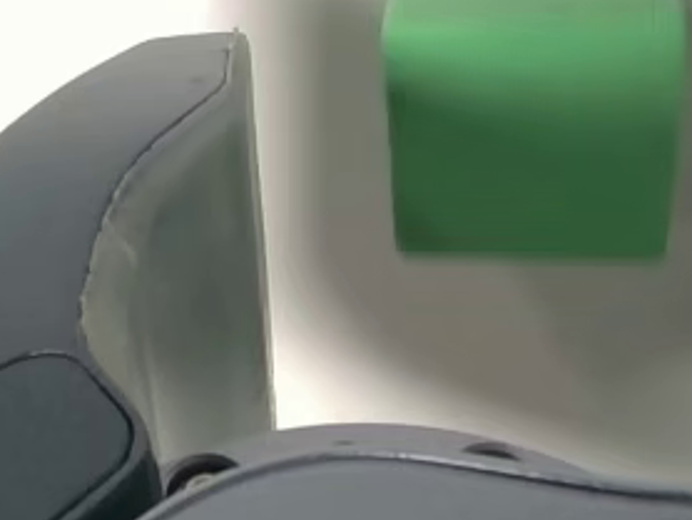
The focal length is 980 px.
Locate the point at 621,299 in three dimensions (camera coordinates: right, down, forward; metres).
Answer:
(0.054, 0.007, 0.204)

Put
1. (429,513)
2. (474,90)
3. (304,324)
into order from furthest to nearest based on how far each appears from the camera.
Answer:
(304,324) > (474,90) > (429,513)

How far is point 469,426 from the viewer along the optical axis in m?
0.230

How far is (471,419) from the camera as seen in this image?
0.229 meters

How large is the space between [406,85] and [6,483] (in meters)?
0.088

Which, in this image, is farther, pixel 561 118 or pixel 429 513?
pixel 561 118

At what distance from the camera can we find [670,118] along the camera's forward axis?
0.136 meters

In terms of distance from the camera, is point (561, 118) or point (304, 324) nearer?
point (561, 118)

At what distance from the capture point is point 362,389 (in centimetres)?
22.8

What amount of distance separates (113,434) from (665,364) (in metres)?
0.165

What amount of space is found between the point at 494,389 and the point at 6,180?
15.1 cm

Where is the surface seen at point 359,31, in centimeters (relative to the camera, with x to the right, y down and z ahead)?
(0.2, -4.2, 17.6)

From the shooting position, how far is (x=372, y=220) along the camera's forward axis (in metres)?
0.201

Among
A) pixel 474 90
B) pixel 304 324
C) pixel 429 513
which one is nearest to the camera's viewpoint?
pixel 429 513

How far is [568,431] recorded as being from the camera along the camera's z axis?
0.227m

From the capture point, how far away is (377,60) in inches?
7.06

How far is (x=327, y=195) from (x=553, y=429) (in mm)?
75

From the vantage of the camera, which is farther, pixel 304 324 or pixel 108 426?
pixel 304 324

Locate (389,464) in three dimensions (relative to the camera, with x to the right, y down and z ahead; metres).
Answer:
(0.003, 0.013, 0.064)

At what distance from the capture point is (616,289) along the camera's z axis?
0.203m

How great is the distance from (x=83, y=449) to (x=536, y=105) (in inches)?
3.50

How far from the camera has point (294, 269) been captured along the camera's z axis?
21.1 centimetres
